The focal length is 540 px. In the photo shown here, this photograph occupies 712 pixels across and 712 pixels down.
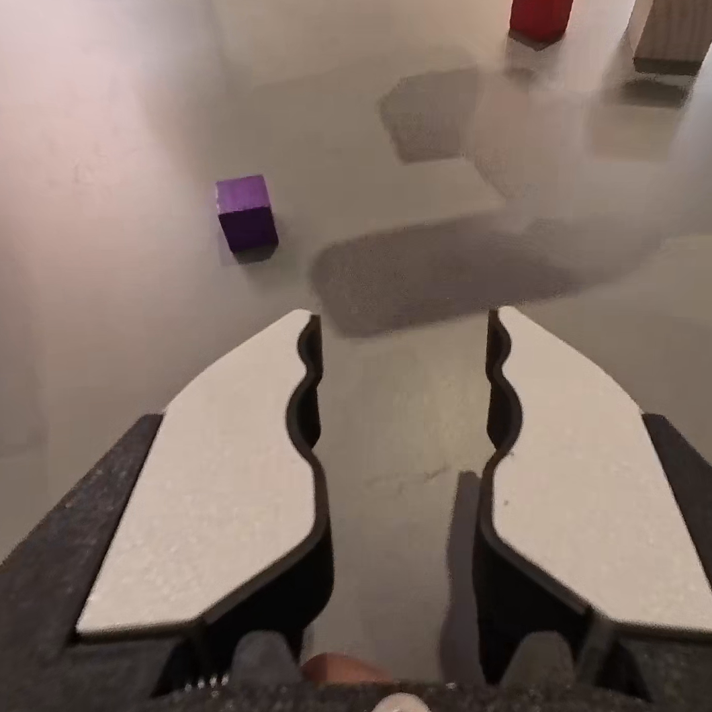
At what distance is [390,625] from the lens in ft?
0.484

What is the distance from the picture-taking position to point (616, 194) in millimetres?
233

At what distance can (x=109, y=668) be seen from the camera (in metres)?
0.061

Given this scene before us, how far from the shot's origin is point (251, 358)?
109 mm

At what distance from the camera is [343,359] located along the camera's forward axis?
0.197 meters

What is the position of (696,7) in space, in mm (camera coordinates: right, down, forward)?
(179, -182, 265)

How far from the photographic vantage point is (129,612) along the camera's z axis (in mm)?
66

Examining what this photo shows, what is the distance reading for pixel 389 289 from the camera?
0.213 m

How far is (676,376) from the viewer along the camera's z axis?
0.180 metres

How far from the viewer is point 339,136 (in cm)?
27.0
